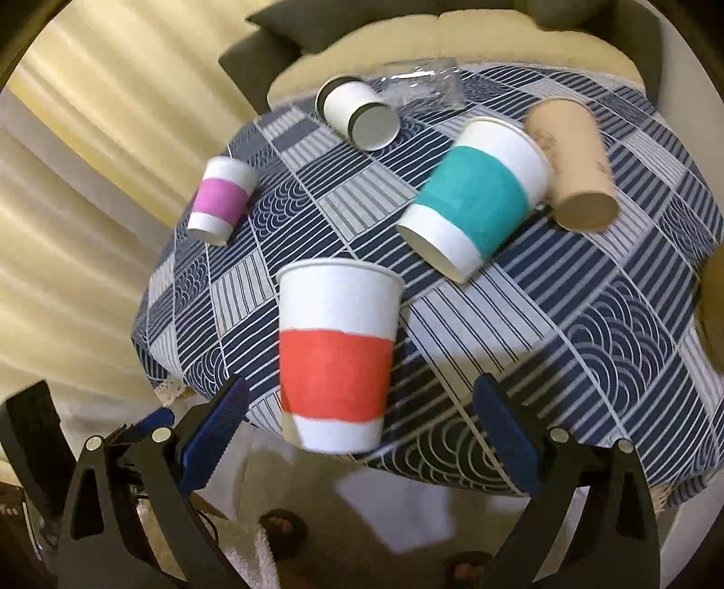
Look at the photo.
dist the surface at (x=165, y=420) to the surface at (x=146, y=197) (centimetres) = 81.3
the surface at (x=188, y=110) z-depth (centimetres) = 68.1
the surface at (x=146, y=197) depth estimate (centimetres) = 64.6
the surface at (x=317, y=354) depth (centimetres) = 12.4
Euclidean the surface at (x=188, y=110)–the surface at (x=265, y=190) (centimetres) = 82.1
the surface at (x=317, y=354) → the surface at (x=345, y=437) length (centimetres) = 4.2
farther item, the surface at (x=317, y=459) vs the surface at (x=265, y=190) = surface at (x=317, y=459)
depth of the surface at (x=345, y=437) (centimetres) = 11.8
